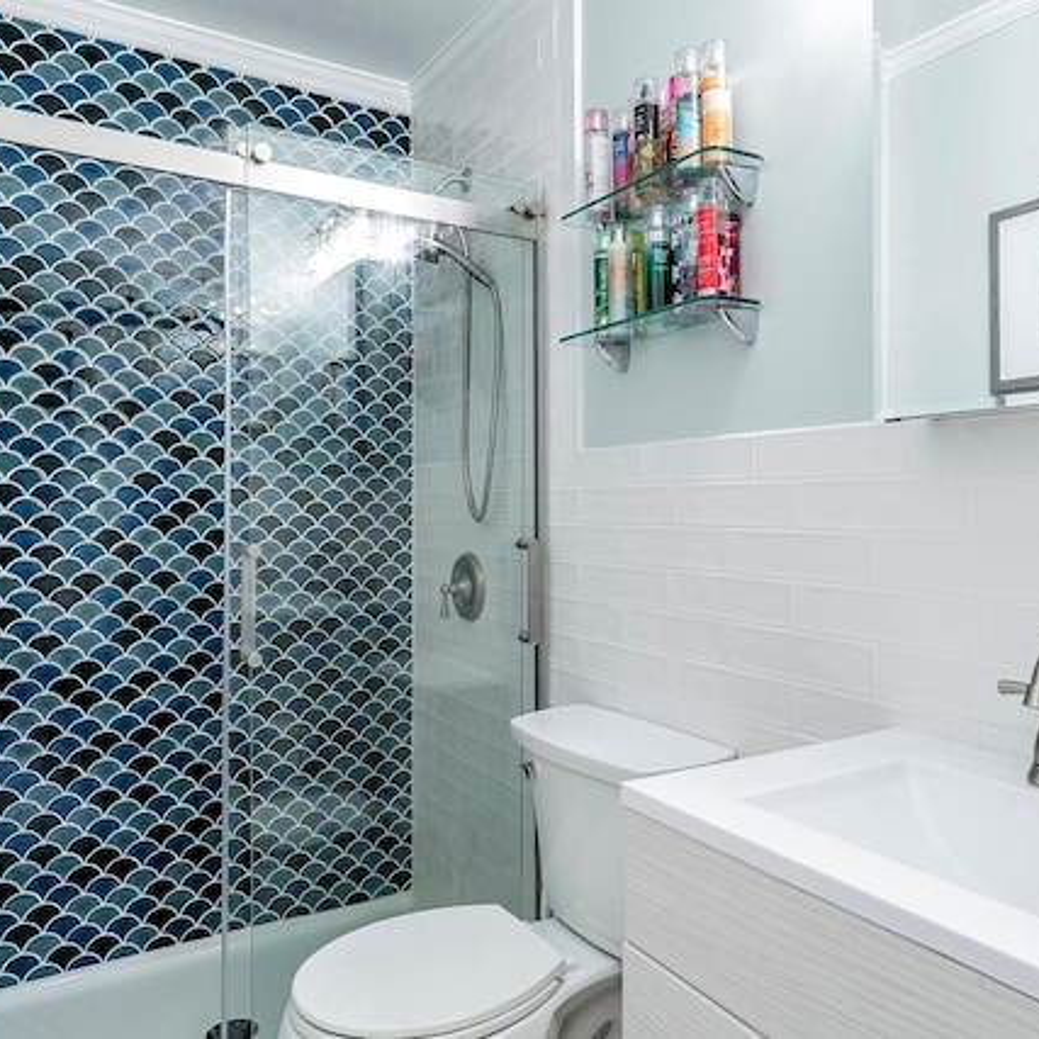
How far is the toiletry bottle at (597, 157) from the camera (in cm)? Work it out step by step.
Opposite edges: (598, 106), (597, 222)
Real span ~ 23.4 cm
Span in pixels = sqrt((598 - 597)**2 + (222 - 106)**2) = 116 px
Focal length ~ 930 px
Distance = focal length * real span / span in pixels = 930 * 23.4 / 116 = 187.6 cm
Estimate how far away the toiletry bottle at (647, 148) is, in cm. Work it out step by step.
Opposite edges: (648, 77), (647, 203)
Real span ~ 23.8 cm
Span in pixels = sqrt((648 - 647)**2 + (203 - 77)**2) = 126 px
Distance = focal length * real span / span in pixels = 930 * 23.8 / 126 = 175.7 cm
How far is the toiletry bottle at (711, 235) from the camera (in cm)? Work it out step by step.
Opposite edges: (708, 187), (710, 295)
Real span ~ 19.0 cm
Span in pixels = sqrt((710 - 708)**2 + (295 - 187)**2) = 108 px
Distance = focal length * real span / span in pixels = 930 * 19.0 / 108 = 163.6 cm
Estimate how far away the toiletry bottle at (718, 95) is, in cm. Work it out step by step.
Opposite edges: (715, 40), (718, 165)
Real span ~ 21.7 cm
Span in pixels = sqrt((718 - 715)**2 + (165 - 40)**2) = 125 px
Distance = focal length * real span / span in pixels = 930 * 21.7 / 125 = 161.4 cm
